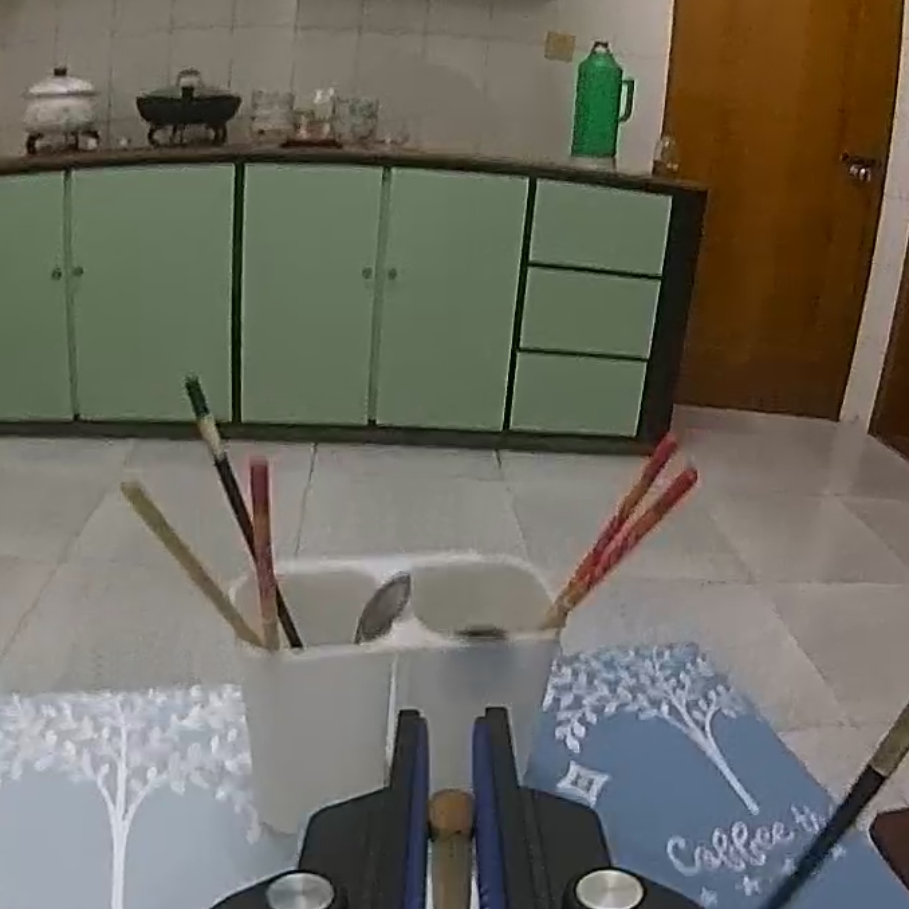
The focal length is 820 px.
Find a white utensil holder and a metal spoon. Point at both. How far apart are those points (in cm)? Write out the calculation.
White utensil holder: at (325, 707), depth ≈ 35.3 cm
Metal spoon: at (392, 598), depth ≈ 37.3 cm
Offset in the image plane ≈ 5.5 cm
Depth offset = 37.3 - 35.3 = 2.0 cm
Total distance = √(offset in the image plane² + depth offset²) = √(5.5² + 2.0²) = 5.9 cm
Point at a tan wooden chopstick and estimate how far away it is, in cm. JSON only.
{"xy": [228, 610], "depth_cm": 32.8}
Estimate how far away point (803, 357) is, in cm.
278.8
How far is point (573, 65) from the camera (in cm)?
227.3
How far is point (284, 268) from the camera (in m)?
1.993
